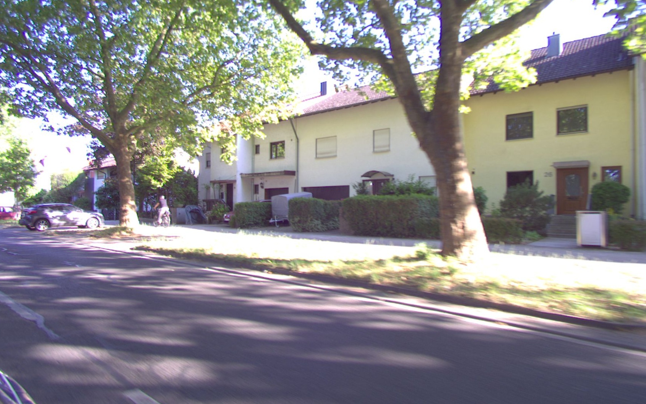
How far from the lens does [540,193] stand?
1445 centimetres

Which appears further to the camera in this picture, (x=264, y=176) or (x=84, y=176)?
(x=84, y=176)

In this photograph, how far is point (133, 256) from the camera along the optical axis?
36.3ft

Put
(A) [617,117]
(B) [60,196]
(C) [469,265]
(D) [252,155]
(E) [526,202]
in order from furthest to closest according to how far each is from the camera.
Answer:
(B) [60,196], (D) [252,155], (A) [617,117], (E) [526,202], (C) [469,265]

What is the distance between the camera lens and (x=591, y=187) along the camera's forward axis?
1669 cm

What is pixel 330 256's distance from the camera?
9259 mm

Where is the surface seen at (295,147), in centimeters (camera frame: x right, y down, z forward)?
(-191, -365, 2596)

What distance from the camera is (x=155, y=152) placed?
29042mm

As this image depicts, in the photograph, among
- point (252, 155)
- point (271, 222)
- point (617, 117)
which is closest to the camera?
point (617, 117)

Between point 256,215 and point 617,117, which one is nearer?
point 617,117

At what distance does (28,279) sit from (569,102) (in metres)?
20.4

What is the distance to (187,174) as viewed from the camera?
2762 centimetres

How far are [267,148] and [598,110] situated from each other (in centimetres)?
1934

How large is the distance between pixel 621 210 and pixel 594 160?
2.82 metres

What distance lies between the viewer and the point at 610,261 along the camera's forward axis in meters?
8.85

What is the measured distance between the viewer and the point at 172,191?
2706 cm

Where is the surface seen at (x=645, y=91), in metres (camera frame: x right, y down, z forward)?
(11.93, -3.99, 14.41)

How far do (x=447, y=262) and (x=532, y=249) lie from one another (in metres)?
5.39

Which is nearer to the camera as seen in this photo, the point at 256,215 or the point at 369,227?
the point at 369,227

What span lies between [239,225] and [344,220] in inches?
288

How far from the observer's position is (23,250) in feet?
41.4

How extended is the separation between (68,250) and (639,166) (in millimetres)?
20866

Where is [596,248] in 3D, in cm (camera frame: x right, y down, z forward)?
(792, 132, 1127)
